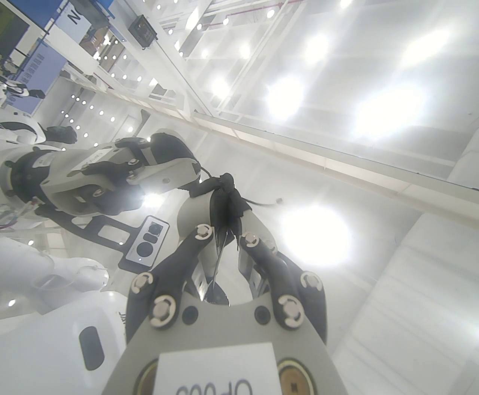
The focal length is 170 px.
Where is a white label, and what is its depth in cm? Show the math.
Location: (247, 369)
Endpoints: (157, 368), (277, 368)
Apparent size = 277 - 157 = 120 px
Actual size ≈ 3.6 cm
Distance = focal length · actual size / apparent size = 170 · 3.6 / 120 = 5.1 cm
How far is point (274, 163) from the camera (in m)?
3.282
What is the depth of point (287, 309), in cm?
6.4
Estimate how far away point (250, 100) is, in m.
3.584
